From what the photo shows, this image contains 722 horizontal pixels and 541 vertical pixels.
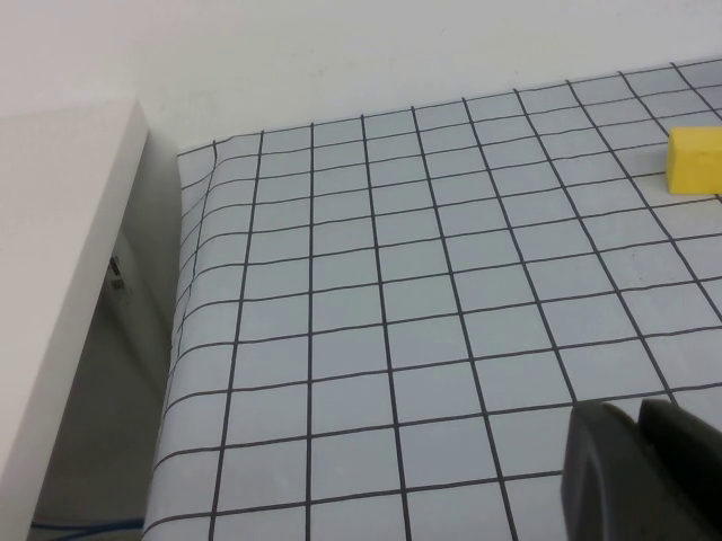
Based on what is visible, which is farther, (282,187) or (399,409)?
(282,187)

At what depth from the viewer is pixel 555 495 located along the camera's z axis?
36.5 centimetres

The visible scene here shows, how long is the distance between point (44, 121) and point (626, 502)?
758 mm

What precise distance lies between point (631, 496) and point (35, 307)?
0.46 meters

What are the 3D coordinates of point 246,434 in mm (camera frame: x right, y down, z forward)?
(-72, 97, 425)

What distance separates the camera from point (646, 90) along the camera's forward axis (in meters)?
0.71

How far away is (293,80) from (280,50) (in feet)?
0.12

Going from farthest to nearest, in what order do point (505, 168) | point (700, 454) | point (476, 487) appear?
point (505, 168)
point (476, 487)
point (700, 454)

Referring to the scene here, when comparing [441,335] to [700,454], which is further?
[441,335]

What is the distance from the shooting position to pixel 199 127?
0.76m

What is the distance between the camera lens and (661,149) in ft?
2.02

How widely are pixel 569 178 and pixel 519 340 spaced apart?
8.19 inches

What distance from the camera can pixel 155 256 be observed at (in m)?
0.86

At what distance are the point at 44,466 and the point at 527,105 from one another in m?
0.56

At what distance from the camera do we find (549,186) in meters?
0.60

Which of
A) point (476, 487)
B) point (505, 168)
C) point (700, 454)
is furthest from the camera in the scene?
point (505, 168)

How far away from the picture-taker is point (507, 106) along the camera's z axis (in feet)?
2.38

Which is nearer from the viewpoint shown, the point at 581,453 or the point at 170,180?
the point at 581,453

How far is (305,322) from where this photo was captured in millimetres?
499

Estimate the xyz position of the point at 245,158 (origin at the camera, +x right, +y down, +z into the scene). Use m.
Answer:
(-0.123, -0.126, 0.718)

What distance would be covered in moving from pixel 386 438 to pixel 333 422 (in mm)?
36

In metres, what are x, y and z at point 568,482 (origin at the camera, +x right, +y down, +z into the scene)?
(0.034, 0.034, 0.114)

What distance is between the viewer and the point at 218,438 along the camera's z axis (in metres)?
0.42
